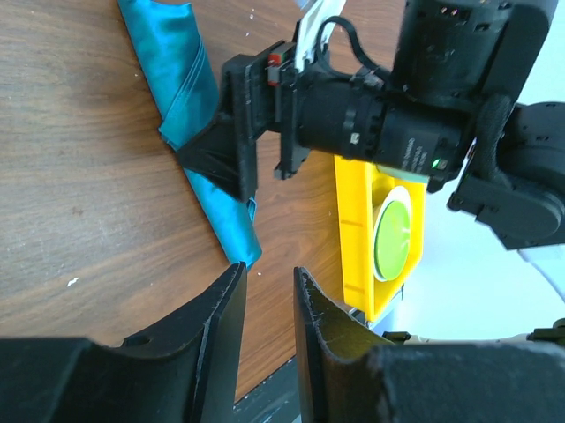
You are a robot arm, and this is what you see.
By how much should the gripper move forward to bring its tips level with the teal napkin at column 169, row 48? Use inches. Leave out the unit.
7.5
By how much, and which way, is the teal napkin off to the side of the gripper? Use inches. Leave out the unit. Positive means left.
+3.2
